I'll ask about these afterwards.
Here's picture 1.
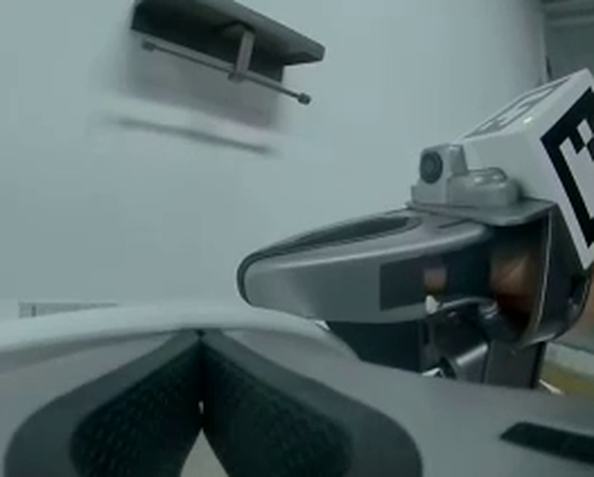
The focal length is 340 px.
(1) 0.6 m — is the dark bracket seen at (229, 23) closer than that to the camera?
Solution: yes
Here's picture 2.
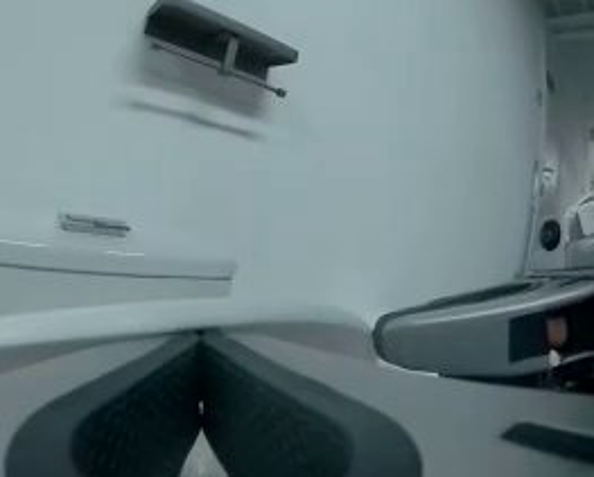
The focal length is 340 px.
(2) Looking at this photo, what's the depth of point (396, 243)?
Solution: 1.145 m
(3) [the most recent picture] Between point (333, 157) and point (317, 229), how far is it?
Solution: 0.184 m
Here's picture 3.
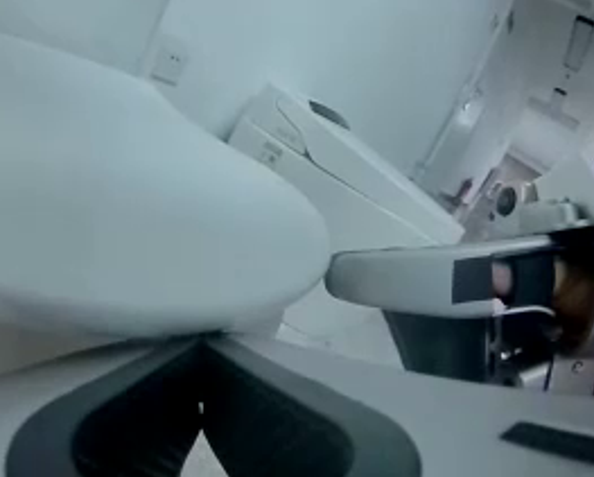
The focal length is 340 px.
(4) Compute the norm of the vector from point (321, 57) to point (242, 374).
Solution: 1.219 m
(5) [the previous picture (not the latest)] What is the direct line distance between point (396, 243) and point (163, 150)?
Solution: 0.822 m
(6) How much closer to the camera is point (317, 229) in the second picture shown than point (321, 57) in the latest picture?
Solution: 0.236 m
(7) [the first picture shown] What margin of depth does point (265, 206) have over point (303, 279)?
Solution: 0.441 m
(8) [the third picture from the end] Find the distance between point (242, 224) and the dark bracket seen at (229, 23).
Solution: 0.315 m
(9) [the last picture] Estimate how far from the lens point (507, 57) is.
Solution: 3.029 m
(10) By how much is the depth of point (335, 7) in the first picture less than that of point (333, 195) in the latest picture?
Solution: 0.196 m
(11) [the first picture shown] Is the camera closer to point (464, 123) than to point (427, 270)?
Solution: no
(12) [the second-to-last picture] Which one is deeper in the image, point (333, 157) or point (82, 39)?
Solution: point (333, 157)
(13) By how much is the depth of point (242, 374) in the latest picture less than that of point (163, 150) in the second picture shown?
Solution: 0.471 m
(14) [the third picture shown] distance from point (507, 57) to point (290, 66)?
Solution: 3.160 m
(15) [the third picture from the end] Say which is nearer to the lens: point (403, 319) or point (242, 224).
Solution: point (403, 319)
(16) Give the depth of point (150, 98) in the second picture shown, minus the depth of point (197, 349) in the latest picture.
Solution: 0.416 m
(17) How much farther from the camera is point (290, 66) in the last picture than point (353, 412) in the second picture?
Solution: 0.955 m
